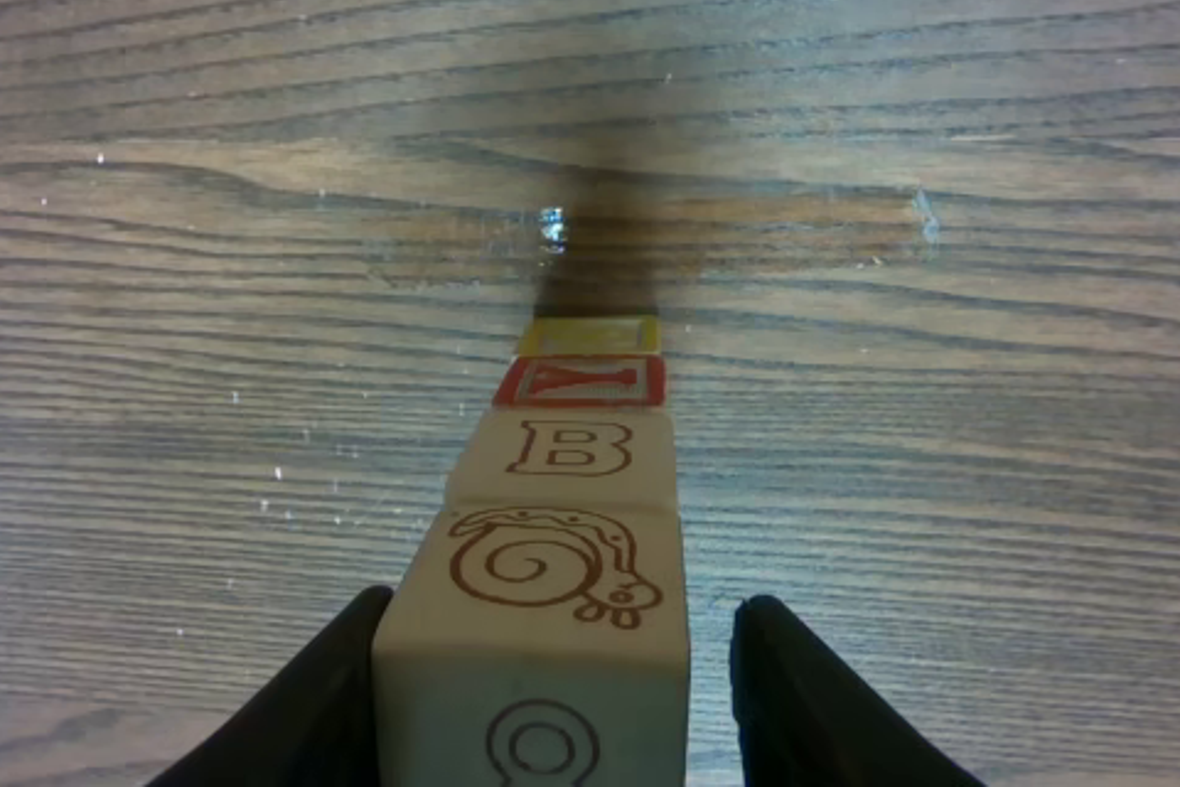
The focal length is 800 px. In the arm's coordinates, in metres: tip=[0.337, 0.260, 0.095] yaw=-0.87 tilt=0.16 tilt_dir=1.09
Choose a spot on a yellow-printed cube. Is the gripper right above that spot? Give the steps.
Yellow-printed cube: at (561, 335)
Where the gripper would land: (588, 633)
Gap right in the image ≈ -0.013 m
Gap up in the image ≈ 0.012 m
Image right, in the arm's axes = (cos(yaw), sin(yaw)) = (cos(-0.87), sin(-0.87)) = (0.645, -0.764)
Image up, in the arm's axes = (-sin(yaw), cos(yaw)) = (0.764, 0.645)
Move = gap right · image right + gap up · image up = -0.013 · (0.645, -0.764) + 0.012 · (0.764, 0.645) = (0.001, 0.018) m
Target = tip + move = (0.337, 0.260) + (0.001, 0.018) = (0.338, 0.278) m
Distance to move = √(0.001² + 0.018²) = 0.018 m
Lined up (within 0.02 m)? 0.018 < 0.02, so yes
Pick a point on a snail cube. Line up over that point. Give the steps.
Snail cube: at (534, 640)
Where the gripper would land: (588, 633)
Gap right in the image ≈ -0.005 m
Gap up in the image ≈ 0.012 m
Image right, in the arm's axes = (cos(yaw), sin(yaw)) = (cos(-0.87), sin(-0.87)) = (0.645, -0.764)
Image up, in the arm's axes = (-sin(yaw), cos(yaw)) = (0.764, 0.645)
Move = gap right · image right + gap up · image up = -0.005 · (0.645, -0.764) + 0.012 · (0.764, 0.645) = (0.006, 0.012) m
Target = tip + move = (0.337, 0.260) + (0.006, 0.012) = (0.343, 0.272) m
Distance to move = √(0.006² + 0.012²) = 0.013 m
Lined up before the move (within 0.02 m)? 0.013 < 0.02, so yes
